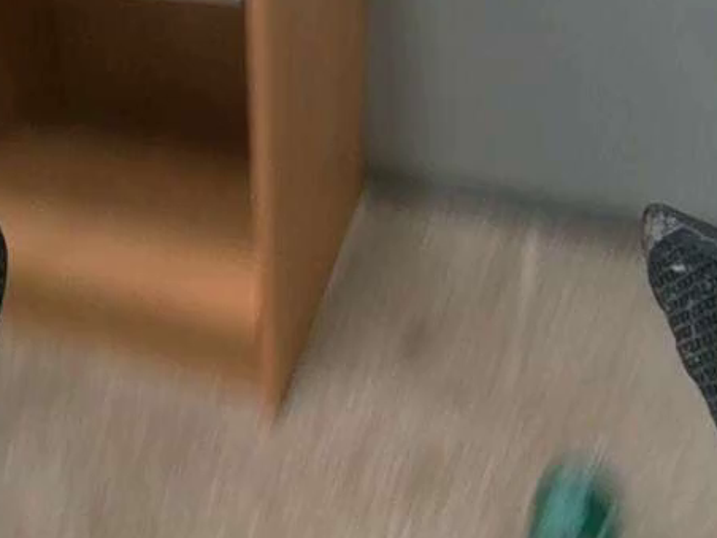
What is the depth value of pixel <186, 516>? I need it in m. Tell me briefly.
From the viewpoint of this photo, pixel <186, 516> is 0.54 m away.

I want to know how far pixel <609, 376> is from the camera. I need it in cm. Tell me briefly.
The distance from the camera to pixel <609, 376> is 67 cm.

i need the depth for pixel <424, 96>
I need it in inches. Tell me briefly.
Pixel <424, 96> lies at roughly 34 in from the camera.

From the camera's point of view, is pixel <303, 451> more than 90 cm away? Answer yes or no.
No

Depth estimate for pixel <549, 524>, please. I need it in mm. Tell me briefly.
The estimated depth of pixel <549, 524> from the camera is 542 mm.

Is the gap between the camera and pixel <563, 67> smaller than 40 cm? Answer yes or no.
No

